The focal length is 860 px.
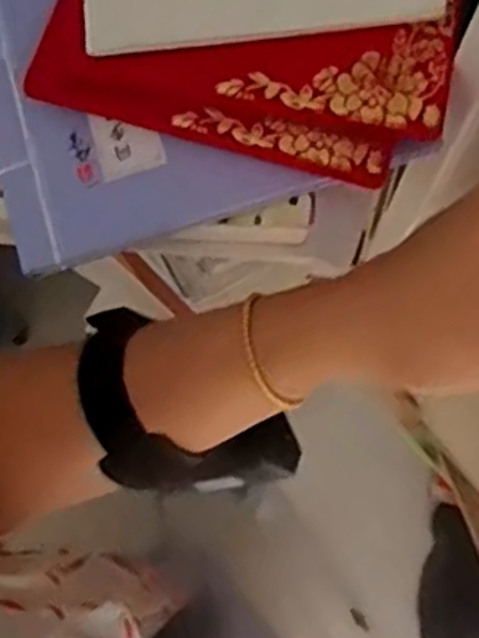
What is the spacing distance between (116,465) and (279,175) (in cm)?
14.0

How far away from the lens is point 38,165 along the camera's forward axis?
373 millimetres

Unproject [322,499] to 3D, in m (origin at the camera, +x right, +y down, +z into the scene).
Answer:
(0.126, 0.273, 1.364)

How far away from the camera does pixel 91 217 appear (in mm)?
368

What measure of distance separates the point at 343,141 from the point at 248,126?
4.0 cm

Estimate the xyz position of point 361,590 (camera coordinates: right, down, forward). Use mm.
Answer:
(176, 393, 1319)

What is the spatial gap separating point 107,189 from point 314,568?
3.538ft

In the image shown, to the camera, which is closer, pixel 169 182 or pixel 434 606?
pixel 169 182

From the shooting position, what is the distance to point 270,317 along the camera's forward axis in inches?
12.65

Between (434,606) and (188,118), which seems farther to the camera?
(434,606)

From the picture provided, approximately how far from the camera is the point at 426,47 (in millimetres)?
344

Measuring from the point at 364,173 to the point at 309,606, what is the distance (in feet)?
3.610

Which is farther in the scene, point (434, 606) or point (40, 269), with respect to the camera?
point (434, 606)

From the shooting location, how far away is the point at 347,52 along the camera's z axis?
0.342 m

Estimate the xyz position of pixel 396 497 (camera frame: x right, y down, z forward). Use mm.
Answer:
(231, 262, 1331)

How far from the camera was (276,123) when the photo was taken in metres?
0.353

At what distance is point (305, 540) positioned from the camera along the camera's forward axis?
135.9cm

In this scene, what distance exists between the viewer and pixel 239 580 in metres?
1.379

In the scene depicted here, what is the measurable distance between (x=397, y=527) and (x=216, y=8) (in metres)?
1.100

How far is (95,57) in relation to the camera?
341mm

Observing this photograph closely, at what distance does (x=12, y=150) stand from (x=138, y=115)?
63mm
